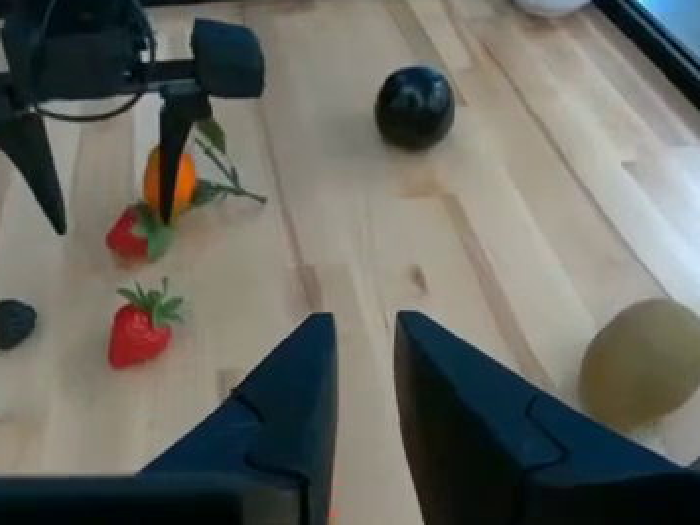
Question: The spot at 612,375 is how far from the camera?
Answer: About 32 cm.

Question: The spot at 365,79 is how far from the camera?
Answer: About 53 cm.

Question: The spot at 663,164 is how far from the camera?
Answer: About 48 cm.

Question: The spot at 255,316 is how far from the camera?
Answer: About 37 cm.

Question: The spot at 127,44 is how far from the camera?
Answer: About 28 cm.

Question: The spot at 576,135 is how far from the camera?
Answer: About 50 cm.

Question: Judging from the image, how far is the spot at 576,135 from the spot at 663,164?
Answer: Close to 6 cm.

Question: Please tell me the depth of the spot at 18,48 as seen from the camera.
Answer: 27 cm, roughly.

